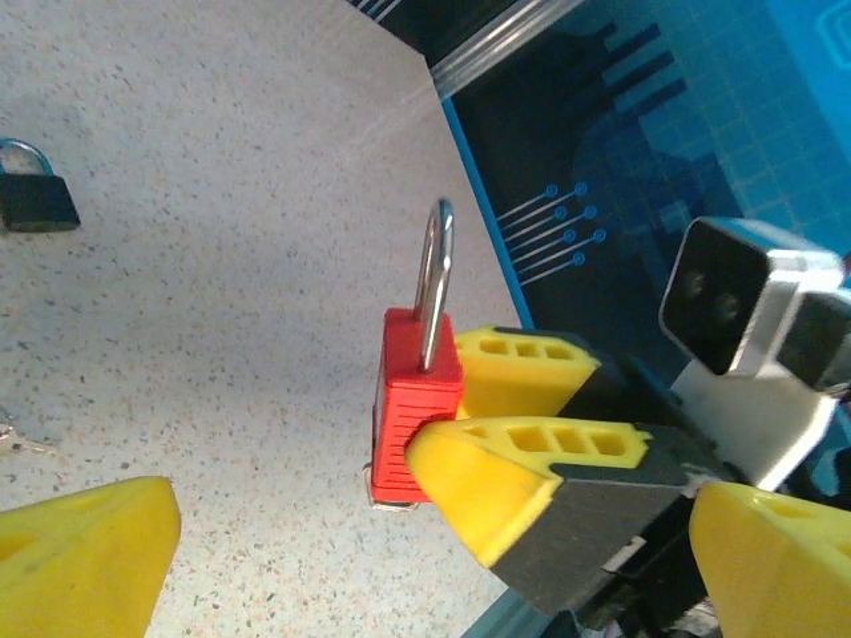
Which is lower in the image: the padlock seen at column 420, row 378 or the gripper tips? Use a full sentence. In the image, the gripper tips appear lower than the padlock seen at column 420, row 378.
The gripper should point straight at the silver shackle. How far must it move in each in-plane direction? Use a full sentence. Along its own axes, the gripper should go toward the silver shackle by 0.0 cm to the right and 2.6 cm up.
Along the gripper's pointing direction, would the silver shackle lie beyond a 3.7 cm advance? yes
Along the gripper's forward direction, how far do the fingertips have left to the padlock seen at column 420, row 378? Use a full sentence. The padlock seen at column 420, row 378 lies ahead of the gripper tips, along the gripper axis, by 4.4 cm.
